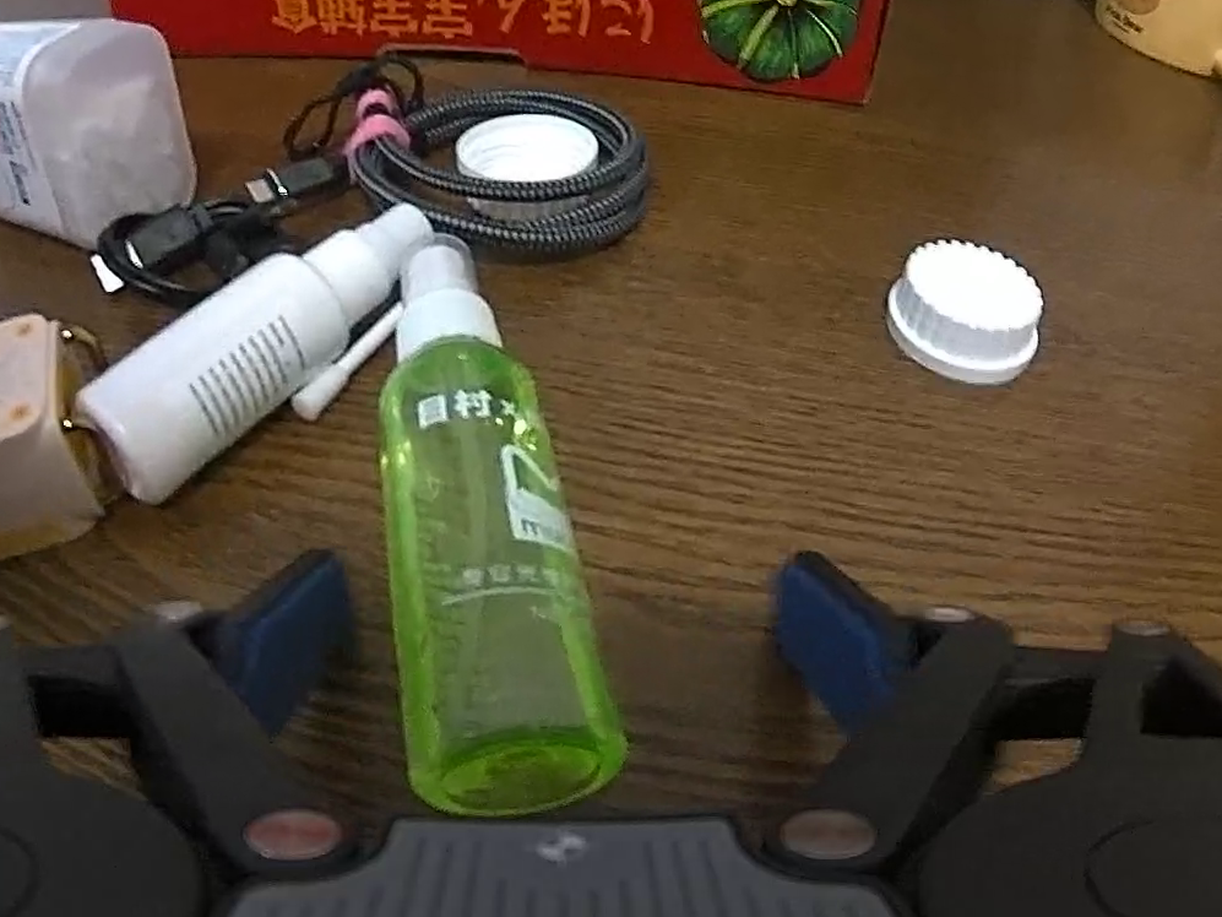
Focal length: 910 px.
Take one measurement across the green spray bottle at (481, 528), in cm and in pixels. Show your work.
Real size ≈ 3.1 cm
Edges: (386, 553), (565, 508)
Size in pixels = √((565 - 386)² + (553 - 508)²) = 185 px
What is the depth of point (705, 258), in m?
0.250
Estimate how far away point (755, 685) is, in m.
0.152
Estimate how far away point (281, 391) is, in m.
0.191
